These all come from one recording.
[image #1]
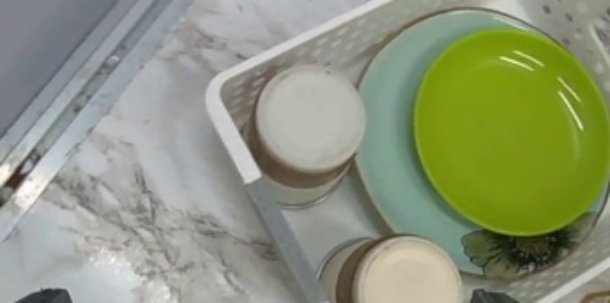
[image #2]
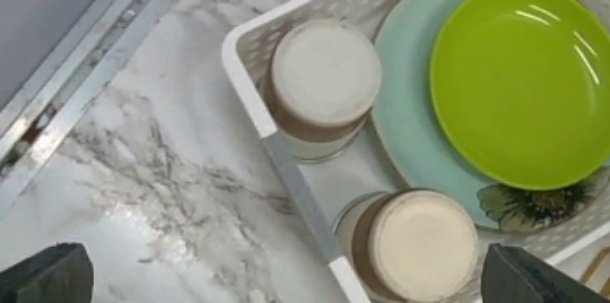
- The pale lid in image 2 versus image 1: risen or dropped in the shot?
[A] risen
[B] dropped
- [A] risen
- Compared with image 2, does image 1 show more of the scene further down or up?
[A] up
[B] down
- [A] up
